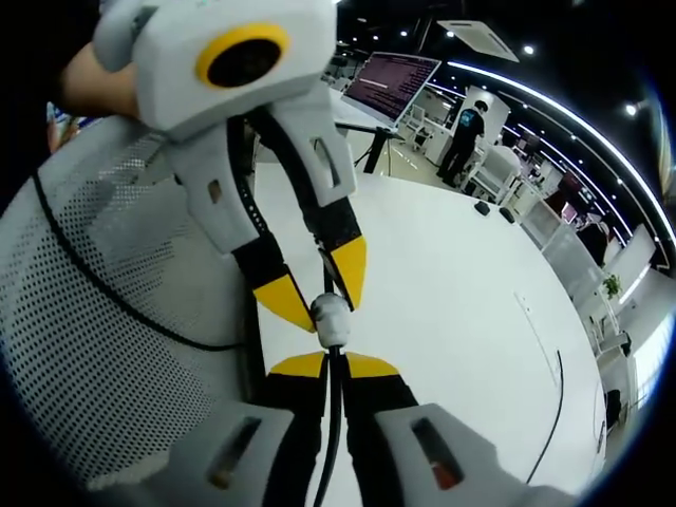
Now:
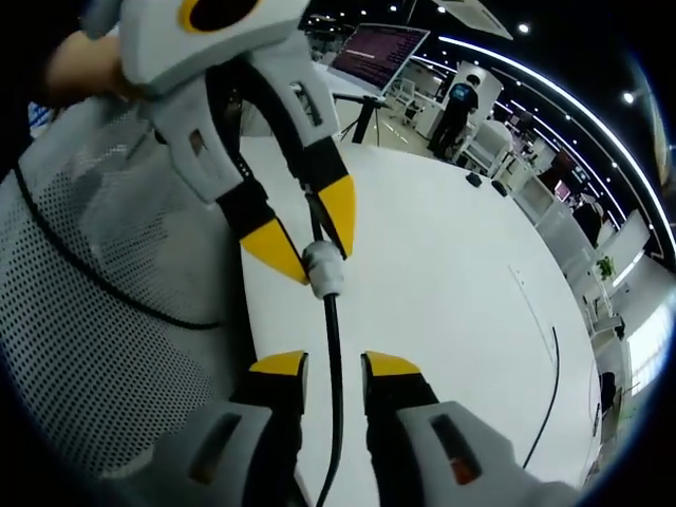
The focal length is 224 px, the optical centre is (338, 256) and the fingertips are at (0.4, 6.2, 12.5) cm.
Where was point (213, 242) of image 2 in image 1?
[223, 270]
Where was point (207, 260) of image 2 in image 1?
[217, 286]
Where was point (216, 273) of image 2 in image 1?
[225, 299]
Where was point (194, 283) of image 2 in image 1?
[204, 307]
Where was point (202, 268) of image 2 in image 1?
[212, 294]
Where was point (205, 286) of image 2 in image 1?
[214, 311]
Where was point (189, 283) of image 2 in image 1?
[199, 307]
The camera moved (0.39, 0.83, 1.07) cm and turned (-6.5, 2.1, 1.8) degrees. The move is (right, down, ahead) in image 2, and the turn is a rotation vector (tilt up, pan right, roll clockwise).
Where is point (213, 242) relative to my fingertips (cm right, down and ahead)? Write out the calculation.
In image 1: (223, 270)
Lens distortion: too large to triangulate
Depth by eye: about 25.2 cm
Right of the camera: about -15.7 cm
Down from the camera: about -1.7 cm
Offset = (right, down, depth) - fingertips = (-15.7, -1.7, 25.2) - (0.4, 6.2, 12.5) = (-16.1, -7.9, 12.7) cm
Would the fingertips close on that exact spot? no
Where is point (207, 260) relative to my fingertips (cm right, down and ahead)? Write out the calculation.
In image 1: (217, 286)
Lens distortion: too large to triangulate
Depth by eye: about 23.2 cm
Right of the camera: about -15.4 cm
Down from the camera: about 0.5 cm
Offset = (right, down, depth) - fingertips = (-15.4, 0.5, 23.2) - (0.4, 6.2, 12.5) = (-15.8, -5.7, 10.7) cm
Would the fingertips close on that exact spot? no
